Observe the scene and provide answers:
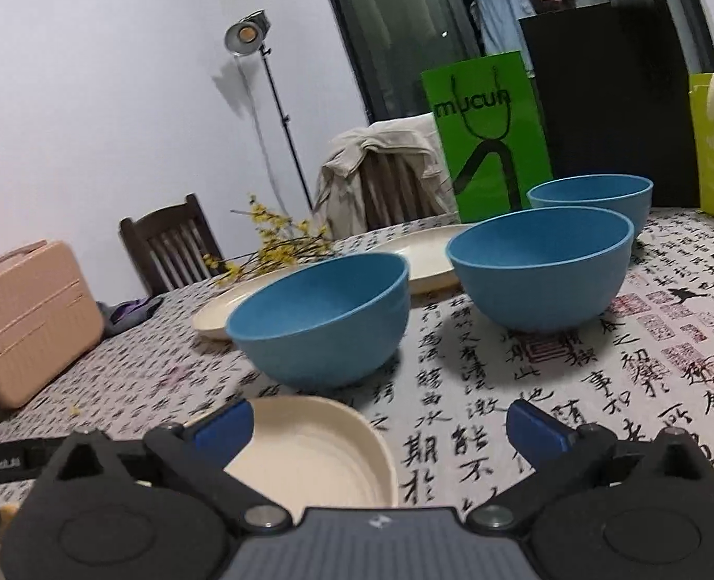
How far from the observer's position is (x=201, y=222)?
1.376 metres

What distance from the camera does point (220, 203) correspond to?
1.603 metres

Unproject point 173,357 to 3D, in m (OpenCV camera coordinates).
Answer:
(-0.253, 0.089, 0.486)

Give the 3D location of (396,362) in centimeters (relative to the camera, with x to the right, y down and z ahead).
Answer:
(3.2, 5.9, 31.2)

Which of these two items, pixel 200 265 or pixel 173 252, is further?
pixel 200 265

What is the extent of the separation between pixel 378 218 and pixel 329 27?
1261mm

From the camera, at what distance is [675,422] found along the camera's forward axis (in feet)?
0.495

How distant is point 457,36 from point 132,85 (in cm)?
166.0

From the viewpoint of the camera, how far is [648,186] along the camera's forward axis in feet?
1.098

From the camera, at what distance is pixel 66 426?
0.383 metres

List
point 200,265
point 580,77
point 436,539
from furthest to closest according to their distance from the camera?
point 200,265 > point 580,77 > point 436,539

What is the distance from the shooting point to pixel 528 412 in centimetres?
10.6

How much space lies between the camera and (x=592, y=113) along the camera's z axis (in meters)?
0.472

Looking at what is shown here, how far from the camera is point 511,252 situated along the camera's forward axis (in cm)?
34.7

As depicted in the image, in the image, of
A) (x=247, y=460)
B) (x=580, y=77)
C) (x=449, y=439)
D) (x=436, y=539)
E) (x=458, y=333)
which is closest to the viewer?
(x=436, y=539)

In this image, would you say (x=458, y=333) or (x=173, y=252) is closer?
(x=458, y=333)

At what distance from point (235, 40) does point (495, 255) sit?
71.59 inches

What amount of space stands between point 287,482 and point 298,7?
2262 mm

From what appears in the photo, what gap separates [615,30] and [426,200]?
3.264 ft

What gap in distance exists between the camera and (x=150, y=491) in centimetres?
5.5

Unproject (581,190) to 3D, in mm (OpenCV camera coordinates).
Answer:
(289, -133, 435)

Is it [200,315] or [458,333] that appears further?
[200,315]

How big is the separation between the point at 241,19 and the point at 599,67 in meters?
1.771
